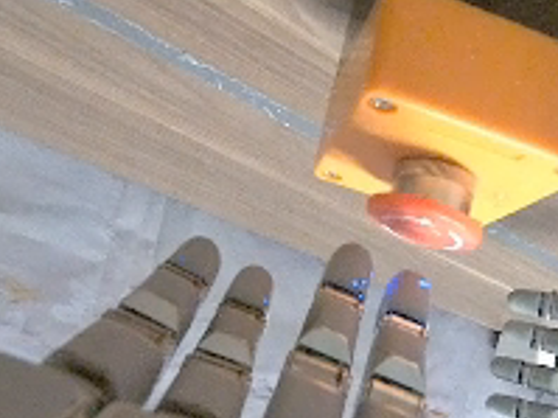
farther object (the spot at pixel column 248, row 239 | the spot at pixel column 371, row 85):
the spot at pixel column 248, row 239
the spot at pixel column 23, row 332 minus the small red button near column 430, row 217 depth:
34 cm
the spot at pixel column 405, row 15 observed depth:
18 cm
